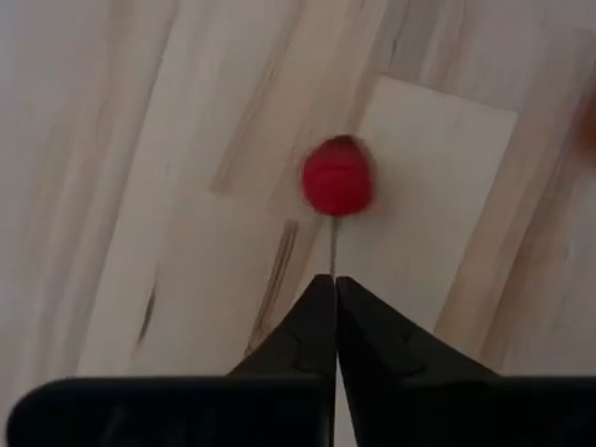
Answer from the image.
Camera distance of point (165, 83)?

13.8 cm

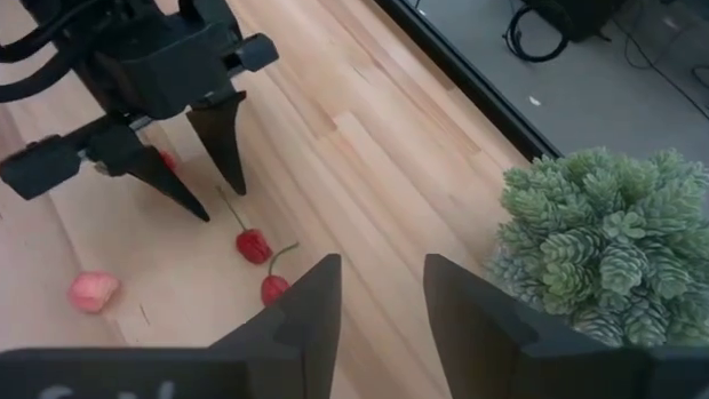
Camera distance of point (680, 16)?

214.6 cm

